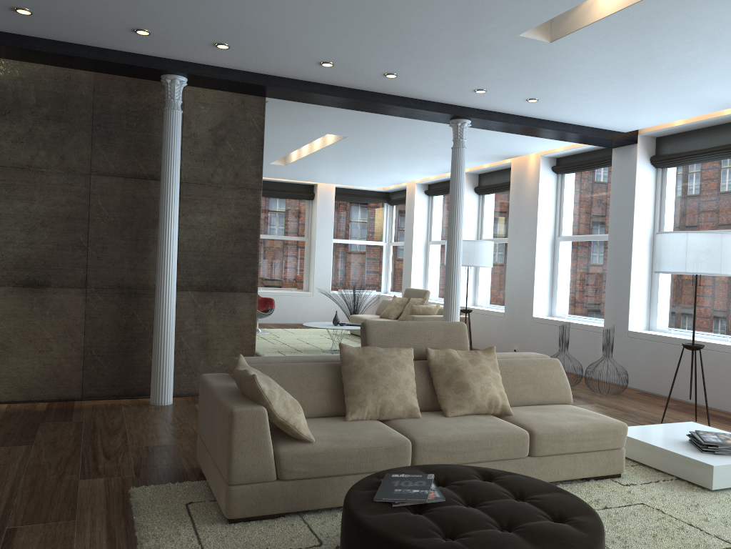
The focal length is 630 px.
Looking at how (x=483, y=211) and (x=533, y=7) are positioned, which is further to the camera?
(x=483, y=211)

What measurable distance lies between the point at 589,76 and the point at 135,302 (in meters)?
4.45

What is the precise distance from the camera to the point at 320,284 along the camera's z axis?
13621 millimetres

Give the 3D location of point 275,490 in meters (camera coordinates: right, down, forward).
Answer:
(-0.45, 1.07, 3.16)

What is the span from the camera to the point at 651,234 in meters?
7.63

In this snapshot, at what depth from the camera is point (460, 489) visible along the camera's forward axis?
2.76m

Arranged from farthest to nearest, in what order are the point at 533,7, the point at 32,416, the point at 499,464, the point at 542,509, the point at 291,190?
the point at 291,190, the point at 32,416, the point at 533,7, the point at 499,464, the point at 542,509

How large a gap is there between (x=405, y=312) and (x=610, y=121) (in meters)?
4.75

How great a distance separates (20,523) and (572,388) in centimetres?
586

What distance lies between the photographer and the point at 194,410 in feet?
17.9

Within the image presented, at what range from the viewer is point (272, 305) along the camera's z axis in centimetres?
1162

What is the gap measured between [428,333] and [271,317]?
9.25 m

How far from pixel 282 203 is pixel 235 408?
425 inches

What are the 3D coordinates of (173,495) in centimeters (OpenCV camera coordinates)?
(-104, 120, 344)

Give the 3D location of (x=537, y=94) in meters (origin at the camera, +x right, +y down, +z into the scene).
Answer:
(1.63, -1.70, 6.00)

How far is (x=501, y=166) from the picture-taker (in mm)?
10179

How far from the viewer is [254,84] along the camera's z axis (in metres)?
5.71

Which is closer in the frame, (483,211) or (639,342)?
(639,342)

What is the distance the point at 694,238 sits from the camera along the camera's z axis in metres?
5.38

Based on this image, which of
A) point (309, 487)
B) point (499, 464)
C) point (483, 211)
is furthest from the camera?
point (483, 211)

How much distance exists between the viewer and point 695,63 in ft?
16.2

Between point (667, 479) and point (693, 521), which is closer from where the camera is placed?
point (693, 521)

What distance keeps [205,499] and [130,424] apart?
179 cm
